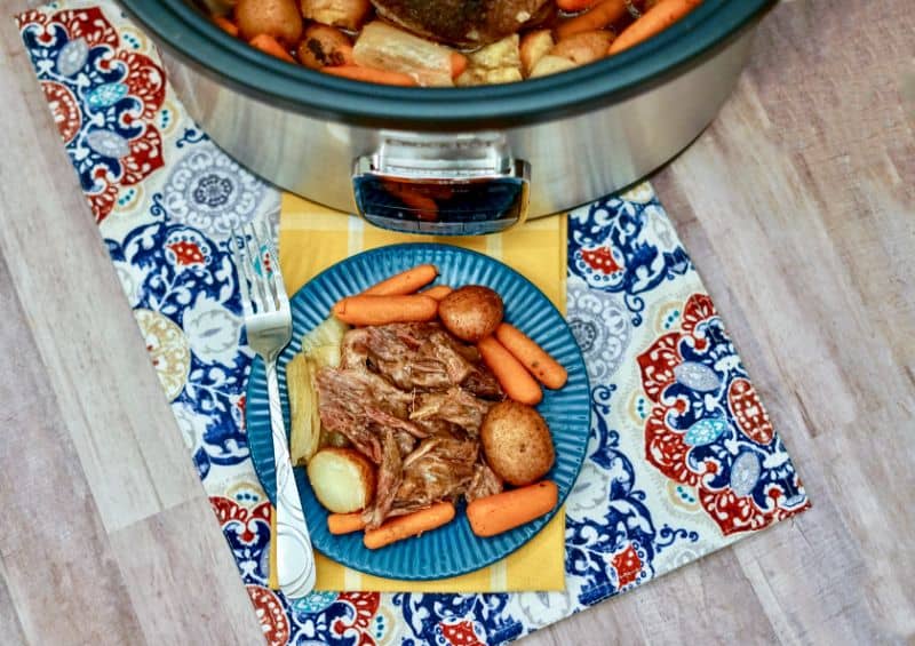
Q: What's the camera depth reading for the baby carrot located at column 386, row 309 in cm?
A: 83.9 cm
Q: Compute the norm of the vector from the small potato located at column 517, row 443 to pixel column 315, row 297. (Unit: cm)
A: 14.8 cm
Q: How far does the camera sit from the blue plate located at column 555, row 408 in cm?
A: 84.0 cm
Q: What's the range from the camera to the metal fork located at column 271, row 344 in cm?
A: 83.4 cm
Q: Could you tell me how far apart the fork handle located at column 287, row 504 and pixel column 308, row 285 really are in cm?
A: 12.9 cm
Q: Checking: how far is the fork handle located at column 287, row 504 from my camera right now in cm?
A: 80.7 cm
